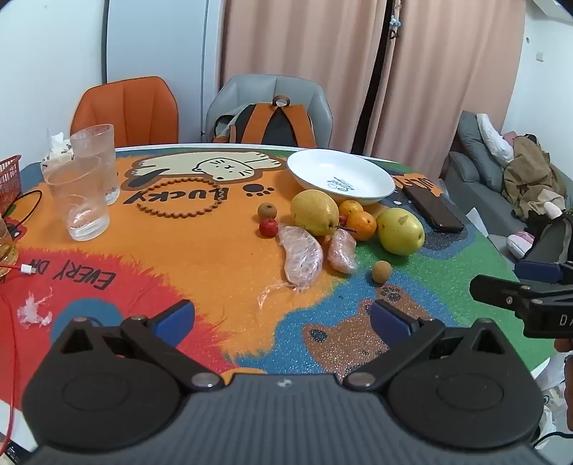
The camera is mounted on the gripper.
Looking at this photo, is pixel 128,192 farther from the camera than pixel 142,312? Yep
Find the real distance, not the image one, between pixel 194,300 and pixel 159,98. Approximately 103.0 centimetres.
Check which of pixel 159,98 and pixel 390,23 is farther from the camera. Pixel 390,23, by depth.
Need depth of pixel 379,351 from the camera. 23.7 centimetres.
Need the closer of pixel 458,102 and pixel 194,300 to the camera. The closer one is pixel 194,300.
